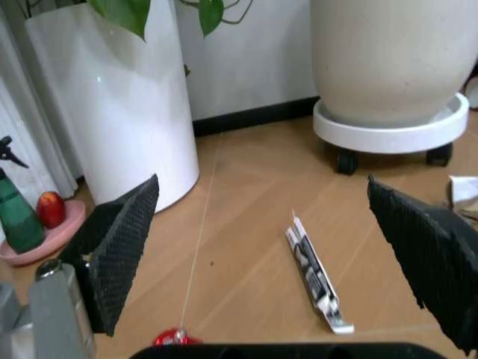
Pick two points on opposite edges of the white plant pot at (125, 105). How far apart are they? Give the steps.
Real size ≈ 33.4 cm
Edges: (62, 116), (187, 96)
Size in pixels = sqrt((187 - 62)^2 + (116 - 96)^2) = 127 px
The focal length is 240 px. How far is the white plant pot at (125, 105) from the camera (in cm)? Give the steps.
Distance = focal length * real size / size in pixels = 240 * 33.4 / 127 = 63.1 cm
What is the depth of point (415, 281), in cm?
9.5
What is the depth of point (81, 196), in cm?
88.0
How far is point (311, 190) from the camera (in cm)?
66.8
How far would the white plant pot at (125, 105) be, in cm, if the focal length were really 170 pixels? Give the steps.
Distance = focal length * real size / size in pixels = 170 * 33.4 / 127 = 44.7 cm
